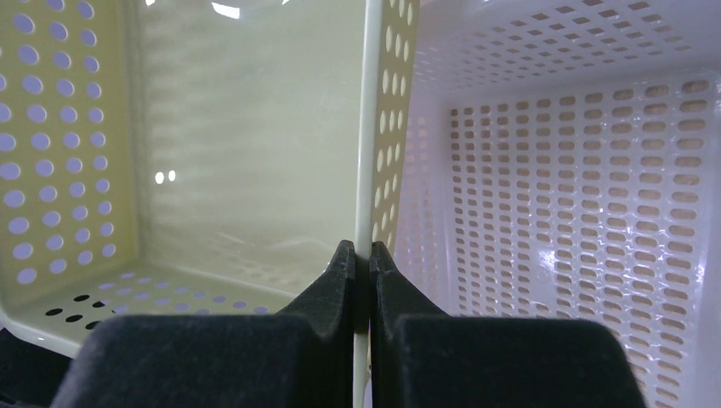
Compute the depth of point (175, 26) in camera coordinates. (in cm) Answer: 21.8 cm.
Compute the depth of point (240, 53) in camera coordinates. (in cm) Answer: 20.9 cm.
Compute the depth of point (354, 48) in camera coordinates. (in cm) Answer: 19.0 cm.
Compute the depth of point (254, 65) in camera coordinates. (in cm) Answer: 20.8 cm.
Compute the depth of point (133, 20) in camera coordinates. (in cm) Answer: 22.7 cm.
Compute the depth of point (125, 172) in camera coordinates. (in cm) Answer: 24.3 cm.
